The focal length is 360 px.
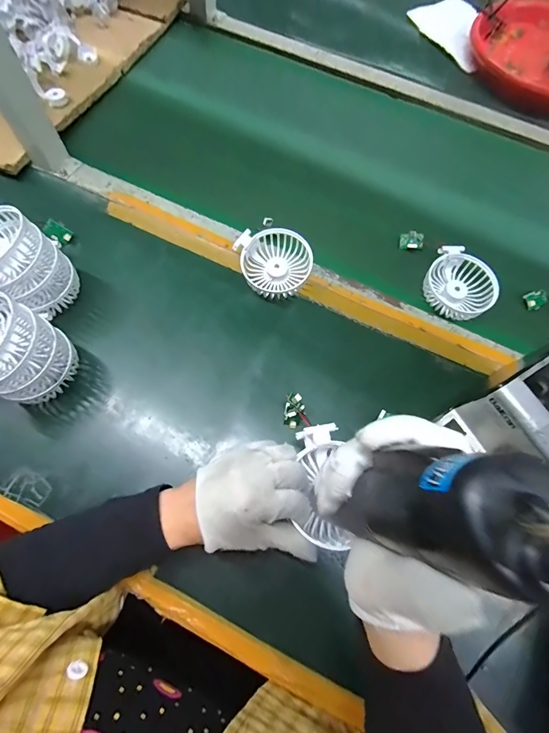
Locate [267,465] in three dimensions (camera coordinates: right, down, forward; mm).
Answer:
(-6, 82, 296)

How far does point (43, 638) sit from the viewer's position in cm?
23.9

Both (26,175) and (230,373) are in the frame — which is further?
(26,175)

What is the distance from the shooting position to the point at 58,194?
51.5 cm

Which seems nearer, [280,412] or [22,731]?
[22,731]

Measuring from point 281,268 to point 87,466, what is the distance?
327mm

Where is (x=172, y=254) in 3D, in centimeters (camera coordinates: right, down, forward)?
(-14.0, -15.4, 49.3)

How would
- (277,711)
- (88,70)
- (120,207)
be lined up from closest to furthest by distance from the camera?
1. (277,711)
2. (120,207)
3. (88,70)

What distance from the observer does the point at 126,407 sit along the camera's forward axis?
1.365 feet

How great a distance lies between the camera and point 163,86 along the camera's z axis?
634mm

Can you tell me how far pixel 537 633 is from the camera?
13.41 inches

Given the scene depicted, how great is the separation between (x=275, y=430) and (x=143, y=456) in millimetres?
148

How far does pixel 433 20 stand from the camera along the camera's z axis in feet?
2.239

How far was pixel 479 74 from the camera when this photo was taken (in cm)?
62.7

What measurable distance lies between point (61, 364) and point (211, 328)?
0.170 meters

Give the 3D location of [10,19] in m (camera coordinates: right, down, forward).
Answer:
(-0.419, -0.551, 0.569)

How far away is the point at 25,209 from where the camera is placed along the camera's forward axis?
51.4 centimetres

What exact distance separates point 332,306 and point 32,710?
1.414 feet

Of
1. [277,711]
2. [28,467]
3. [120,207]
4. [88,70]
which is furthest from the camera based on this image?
[88,70]

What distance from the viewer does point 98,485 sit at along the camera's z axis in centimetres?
38.5

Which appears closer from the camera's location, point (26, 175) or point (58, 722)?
point (58, 722)

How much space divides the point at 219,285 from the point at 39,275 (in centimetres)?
20.6

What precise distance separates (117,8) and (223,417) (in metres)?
0.773
